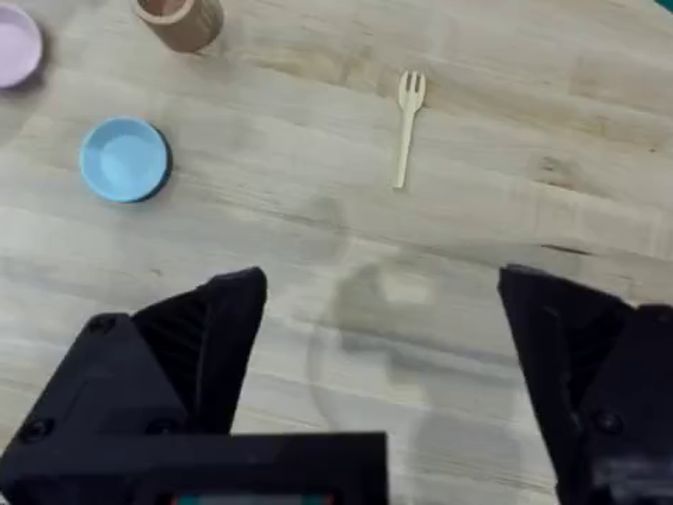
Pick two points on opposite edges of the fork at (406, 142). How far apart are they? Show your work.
True size ~ 11.5 cm
Endpoints: (402, 189), (414, 70)
Apparent size = sqrt((414 - 402)**2 + (189 - 70)**2) = 120 px
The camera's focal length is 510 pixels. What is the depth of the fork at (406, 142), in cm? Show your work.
Distance from the camera = focal length * true size / apparent size = 510 * 11.5 / 120 = 48.9 cm
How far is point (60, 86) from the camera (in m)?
0.48
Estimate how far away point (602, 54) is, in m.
0.50
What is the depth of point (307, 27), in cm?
49.2
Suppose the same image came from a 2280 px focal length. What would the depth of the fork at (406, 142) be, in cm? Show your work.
Distance from the camera = focal length * true size / apparent size = 2280 * 11.5 / 120 = 218.5 cm
